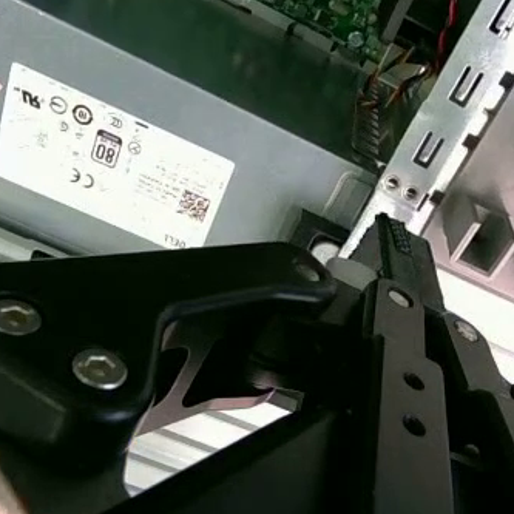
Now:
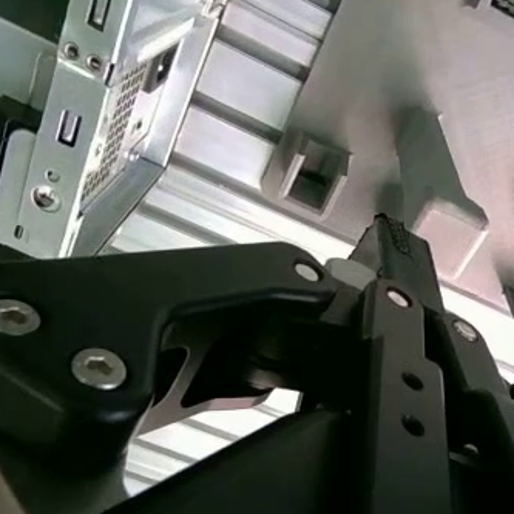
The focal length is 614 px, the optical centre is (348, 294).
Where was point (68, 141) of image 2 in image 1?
hidden
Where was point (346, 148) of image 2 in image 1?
[505, 210]
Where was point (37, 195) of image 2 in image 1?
hidden
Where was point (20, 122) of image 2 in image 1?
[327, 237]
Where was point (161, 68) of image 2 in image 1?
hidden
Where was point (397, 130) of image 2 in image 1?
out of view
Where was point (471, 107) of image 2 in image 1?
out of view
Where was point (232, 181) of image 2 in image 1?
hidden
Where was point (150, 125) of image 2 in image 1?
hidden
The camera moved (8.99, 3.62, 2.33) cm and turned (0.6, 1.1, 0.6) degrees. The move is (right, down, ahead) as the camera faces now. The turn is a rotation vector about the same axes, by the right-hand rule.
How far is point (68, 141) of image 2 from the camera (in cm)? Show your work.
Match in image 1: hidden, so can't triangulate
Depth by eye ≈ 18.9 cm
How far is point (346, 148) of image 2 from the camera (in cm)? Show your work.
Match in image 1: (505, 210)
Lens distortion: small
With the camera's turn undone = (505, 210) rotated by (-0.6, -1.1, -0.6) degrees = (491, 215)
Parallax in x = 491 − 346 = 145 px
Pixels from centre = 491 − 348 = 143 px
Depth = (focal length × move right − pixels from centre × move ahead) / parallax = (614 × 8.99 − 143 × 2.33) / 145 = (5519.86 − 333.19) / 145 = 5186.67 / 145 = 35.8 cm
